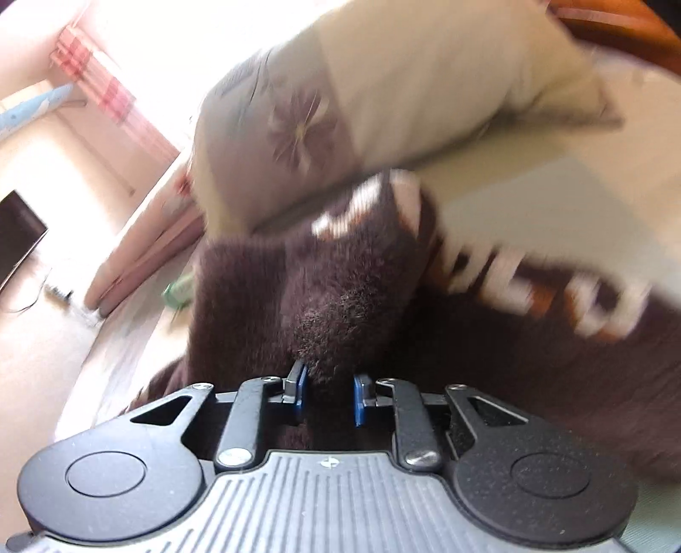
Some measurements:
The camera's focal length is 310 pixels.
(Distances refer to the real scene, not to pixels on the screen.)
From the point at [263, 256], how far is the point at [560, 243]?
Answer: My estimate is 0.202 metres.
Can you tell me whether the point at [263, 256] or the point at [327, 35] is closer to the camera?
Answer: The point at [263, 256], by the look of it.
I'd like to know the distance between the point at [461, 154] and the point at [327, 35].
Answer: Just about 0.227 metres.
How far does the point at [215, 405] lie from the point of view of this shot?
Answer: 0.083 metres.
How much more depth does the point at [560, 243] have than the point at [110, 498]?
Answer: 0.144 metres behind.
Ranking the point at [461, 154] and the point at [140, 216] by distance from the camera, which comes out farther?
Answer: The farther one is the point at [140, 216].
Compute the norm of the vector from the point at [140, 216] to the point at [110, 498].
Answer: Just about 0.963 metres.
